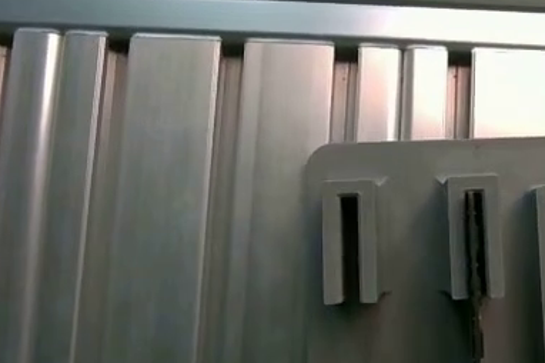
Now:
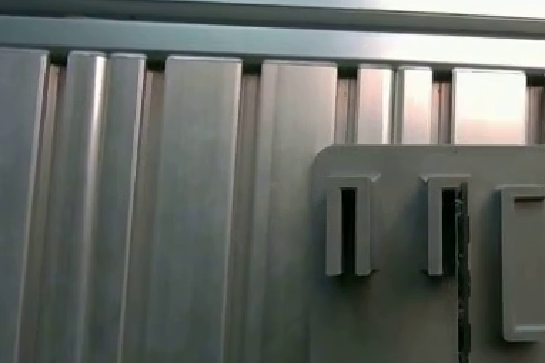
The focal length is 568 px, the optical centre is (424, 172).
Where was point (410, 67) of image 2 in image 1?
[421, 47]
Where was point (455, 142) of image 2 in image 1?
[475, 135]
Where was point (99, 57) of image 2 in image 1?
[51, 35]
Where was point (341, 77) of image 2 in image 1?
[339, 60]
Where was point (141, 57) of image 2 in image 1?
[102, 35]
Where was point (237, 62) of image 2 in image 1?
[215, 40]
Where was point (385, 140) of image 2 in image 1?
[392, 134]
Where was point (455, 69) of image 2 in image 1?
[475, 49]
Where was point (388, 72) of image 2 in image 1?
[395, 52]
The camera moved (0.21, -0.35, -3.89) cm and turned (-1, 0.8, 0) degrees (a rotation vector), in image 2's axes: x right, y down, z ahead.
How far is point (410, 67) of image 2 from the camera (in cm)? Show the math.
Same point in image 1: (421, 47)
Lens distortion: small
With the camera's turn undone = (421, 47) rotated by (1, -0.8, 0) degrees = (413, 37)
Parallax in y = 37 - 67 = -30 px
Pixels from centre = 37 - 172 = -135 px
Depth = (focal length * move down - pixels from centre * move ahead) / parallax = (568 * (-0.35) - (-135) * (-3.89)) / (-30) = (-198.8 - 525.15) / (-30) = -723.95 / (-30) = 24.1 cm
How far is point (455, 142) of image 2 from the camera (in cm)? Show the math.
Same point in image 1: (475, 135)
Lens distortion: small
With the camera's turn undone = (475, 135) rotated by (1, -0.8, 0) degrees = (467, 125)
Parallax in y = 125 - 142 = -17 px
Pixels from centre = 125 - 172 = -47 px
Depth = (focal length * move down - pixels from centre * move ahead) / parallax = (568 * (-0.35) - (-47) * (-3.89)) / (-17) = (-198.8 - 182.83) / (-17) = -381.63 / (-17) = 22.4 cm
